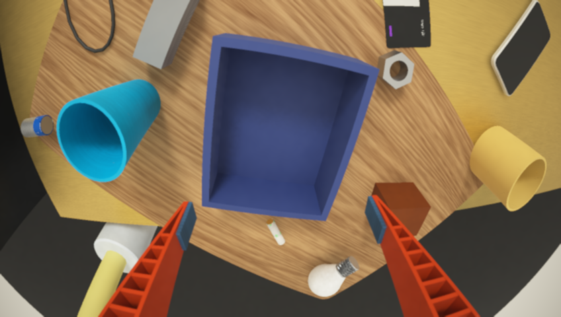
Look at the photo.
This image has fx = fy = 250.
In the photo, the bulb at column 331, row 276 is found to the right of the gripper.
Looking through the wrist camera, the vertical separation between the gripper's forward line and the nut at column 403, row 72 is 6 centimetres up.
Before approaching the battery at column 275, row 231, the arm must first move 0 centimetres left and 14 centimetres down.
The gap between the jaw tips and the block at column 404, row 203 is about 19 centimetres.
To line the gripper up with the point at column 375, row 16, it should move 9 centimetres right and 11 centimetres up.
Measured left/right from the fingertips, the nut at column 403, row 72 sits 12 centimetres right.
